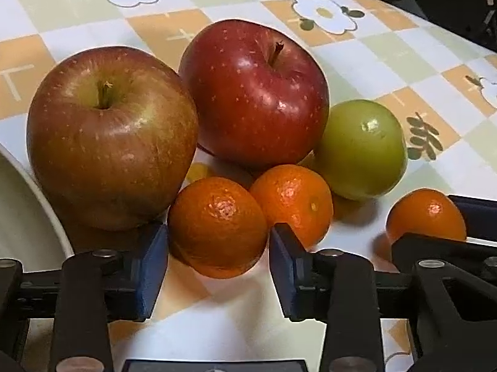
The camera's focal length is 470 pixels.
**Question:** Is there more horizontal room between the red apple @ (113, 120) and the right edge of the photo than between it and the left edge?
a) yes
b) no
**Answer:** a) yes

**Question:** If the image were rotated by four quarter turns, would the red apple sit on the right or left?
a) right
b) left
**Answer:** b) left

